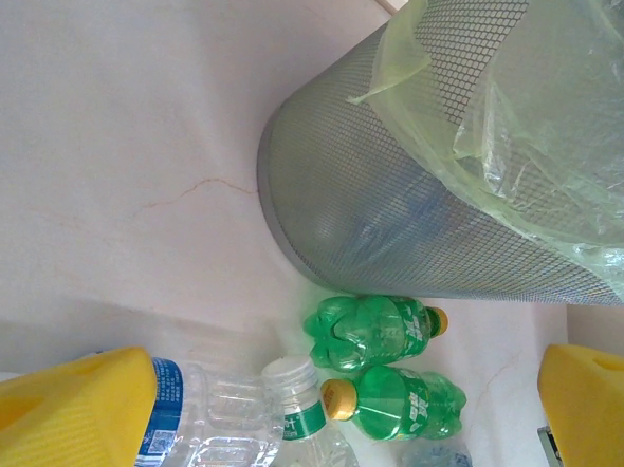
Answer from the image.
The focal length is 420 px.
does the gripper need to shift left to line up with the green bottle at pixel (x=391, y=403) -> Nope
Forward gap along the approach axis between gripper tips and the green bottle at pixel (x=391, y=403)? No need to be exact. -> 17 centimeters
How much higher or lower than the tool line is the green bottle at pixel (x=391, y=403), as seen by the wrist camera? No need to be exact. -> 22 centimeters down
